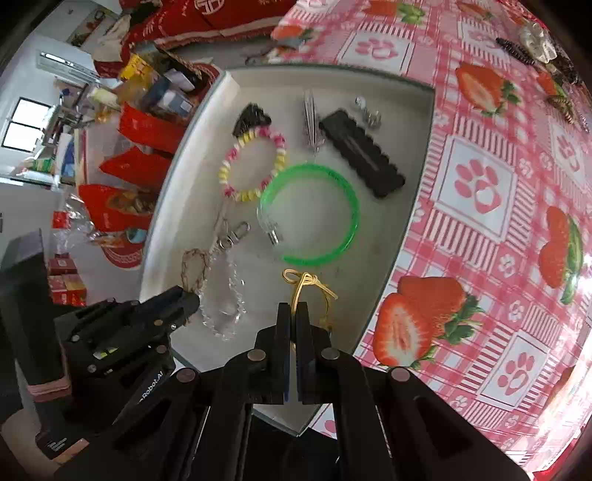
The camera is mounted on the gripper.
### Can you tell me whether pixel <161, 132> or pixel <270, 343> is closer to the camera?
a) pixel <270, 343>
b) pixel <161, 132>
a

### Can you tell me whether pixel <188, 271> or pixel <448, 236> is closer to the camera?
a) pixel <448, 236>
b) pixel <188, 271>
a

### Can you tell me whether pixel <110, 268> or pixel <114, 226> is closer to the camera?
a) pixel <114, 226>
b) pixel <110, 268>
a

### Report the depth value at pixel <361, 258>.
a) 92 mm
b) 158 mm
b

